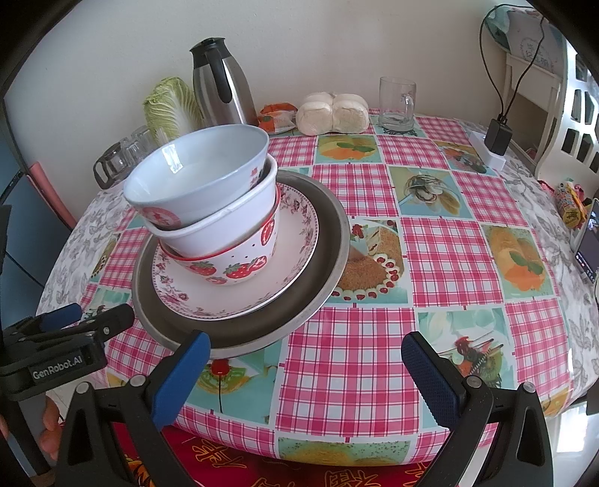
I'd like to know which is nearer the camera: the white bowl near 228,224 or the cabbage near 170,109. white bowl
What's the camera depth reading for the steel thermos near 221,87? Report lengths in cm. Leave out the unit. 32.2
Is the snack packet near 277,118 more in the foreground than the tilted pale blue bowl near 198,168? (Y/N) N
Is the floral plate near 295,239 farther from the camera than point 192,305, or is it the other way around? floral plate near 295,239
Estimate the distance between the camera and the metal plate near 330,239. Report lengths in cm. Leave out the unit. 20.0
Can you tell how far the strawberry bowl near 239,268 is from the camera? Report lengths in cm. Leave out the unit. 17.6
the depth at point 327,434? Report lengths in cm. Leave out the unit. 15.3
